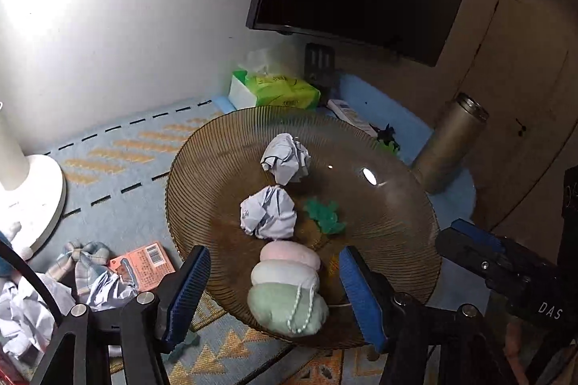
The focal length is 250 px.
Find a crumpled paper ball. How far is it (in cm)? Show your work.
Location: (269, 213)
Edge pixels: (240, 212), (296, 212)
Apparent span = 296 - 240 = 56 px
Physical span: about 5.2 cm
Distance from the camera = focal length * physical span / apparent span = 250 * 5.2 / 56 = 23.2 cm
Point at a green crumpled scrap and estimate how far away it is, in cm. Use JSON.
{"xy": [323, 215], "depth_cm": 27.0}
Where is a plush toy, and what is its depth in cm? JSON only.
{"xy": [285, 291], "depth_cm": 15.2}
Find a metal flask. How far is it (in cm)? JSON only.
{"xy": [451, 143], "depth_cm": 30.7}
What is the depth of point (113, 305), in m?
0.12
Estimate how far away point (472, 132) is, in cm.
28.0
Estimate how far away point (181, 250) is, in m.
0.15
